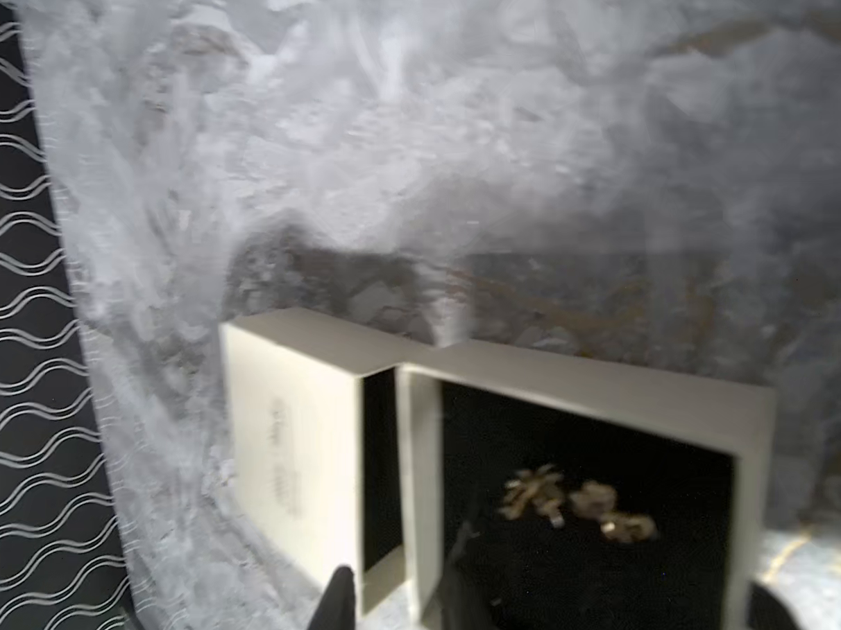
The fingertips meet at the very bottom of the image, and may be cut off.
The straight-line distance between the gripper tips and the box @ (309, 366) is 7 centimeters.
